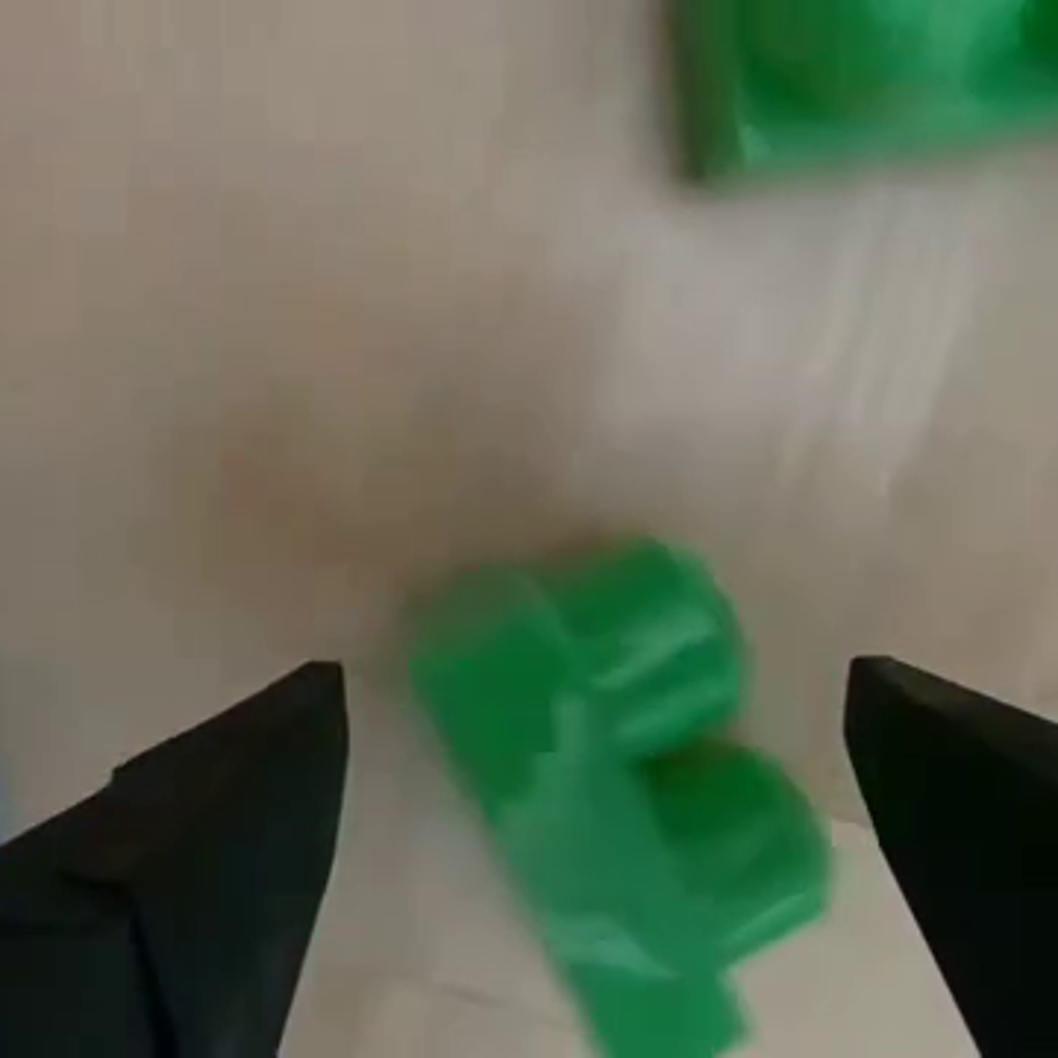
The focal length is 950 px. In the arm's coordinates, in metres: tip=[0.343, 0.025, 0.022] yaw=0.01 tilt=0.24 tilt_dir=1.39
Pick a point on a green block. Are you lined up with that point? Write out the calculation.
Green block: pixel (577, 659)
Where the gripper would land: (602, 692)
Gap right in the image ~ -0.003 m
Gap up in the image ~ 0.004 m
Image right, in the arm's axes = (cos(yaw), sin(yaw)) = (cos(0.01), sin(0.01)) = (1.000, 0.010)
Image up, in the arm's axes = (-sin(yaw), cos(yaw)) = (-0.010, 1.000)
Move = gap right * image right + gap up * image up = -0.003 * (1.000, 0.010) + 0.004 * (-0.010, 1.000) = (-0.003, 0.004) m
Target = tip + move = (0.343, 0.025) + (-0.003, 0.004) = (0.340, 0.029) m
Distance to move = sqrt((-0.003)**2 + 0.004**2) = 0.005 m
Lined up (within 0.02 m)? 0.005 < 0.02, so yes
